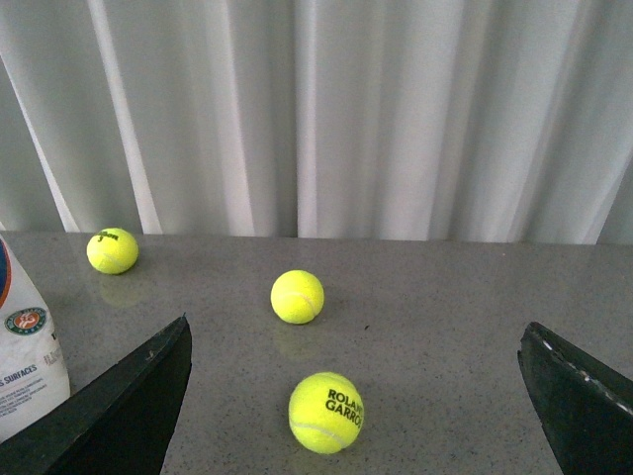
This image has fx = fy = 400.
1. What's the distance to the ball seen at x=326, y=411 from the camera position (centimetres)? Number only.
33.1
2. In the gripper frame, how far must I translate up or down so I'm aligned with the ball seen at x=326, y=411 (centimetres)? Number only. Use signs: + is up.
-22.0
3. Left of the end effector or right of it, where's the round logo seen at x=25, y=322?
left
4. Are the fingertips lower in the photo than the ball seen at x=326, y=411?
no
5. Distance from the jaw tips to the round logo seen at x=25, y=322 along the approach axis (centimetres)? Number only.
17.0
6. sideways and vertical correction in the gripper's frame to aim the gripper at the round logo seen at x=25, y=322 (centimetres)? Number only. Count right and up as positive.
-25.1, -15.0
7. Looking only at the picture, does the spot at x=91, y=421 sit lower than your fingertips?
yes
